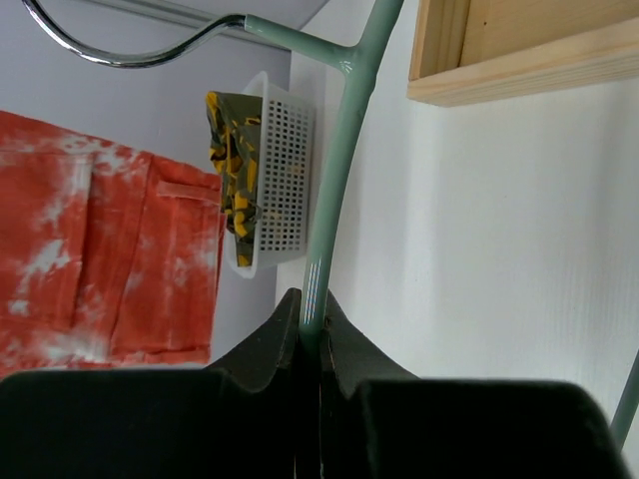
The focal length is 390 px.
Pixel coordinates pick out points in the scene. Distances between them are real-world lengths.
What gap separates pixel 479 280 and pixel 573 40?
19.6 centimetres

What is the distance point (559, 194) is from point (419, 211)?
158 millimetres

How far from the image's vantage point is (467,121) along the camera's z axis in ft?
1.214

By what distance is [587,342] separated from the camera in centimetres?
26.3

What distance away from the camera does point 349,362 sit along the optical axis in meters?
0.080

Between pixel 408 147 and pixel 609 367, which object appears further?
pixel 408 147

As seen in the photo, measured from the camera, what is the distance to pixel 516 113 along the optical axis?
12.65 inches

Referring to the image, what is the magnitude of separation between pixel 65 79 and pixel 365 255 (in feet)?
2.174

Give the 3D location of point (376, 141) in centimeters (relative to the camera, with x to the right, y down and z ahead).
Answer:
(7.6, -13.4, 51.5)

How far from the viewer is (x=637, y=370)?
9.29 inches

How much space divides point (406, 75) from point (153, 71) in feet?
1.877

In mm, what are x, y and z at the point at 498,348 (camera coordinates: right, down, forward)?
(151, 89, 328)

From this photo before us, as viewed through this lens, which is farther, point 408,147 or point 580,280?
point 408,147

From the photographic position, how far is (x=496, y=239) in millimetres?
335

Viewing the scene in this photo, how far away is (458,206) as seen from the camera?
1.234 ft

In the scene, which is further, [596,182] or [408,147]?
[408,147]

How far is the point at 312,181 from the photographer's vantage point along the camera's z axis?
69.7 centimetres

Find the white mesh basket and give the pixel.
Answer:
(288,170)
